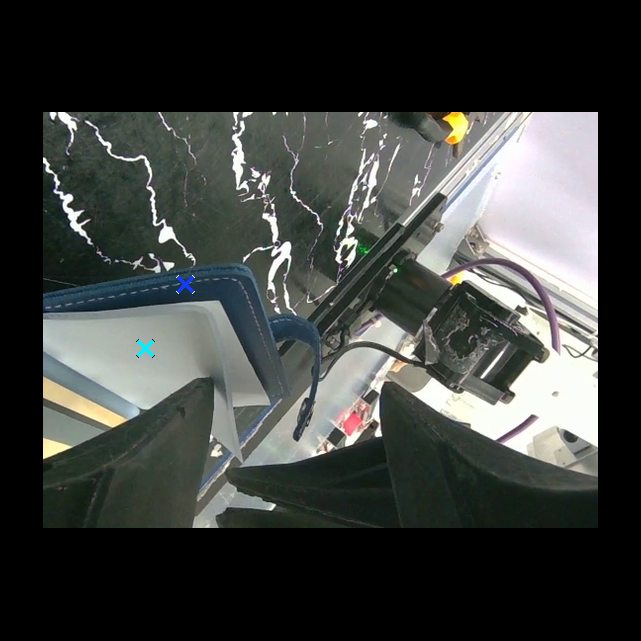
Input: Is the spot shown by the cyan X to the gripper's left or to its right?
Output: Left
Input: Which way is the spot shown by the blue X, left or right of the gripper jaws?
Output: Left
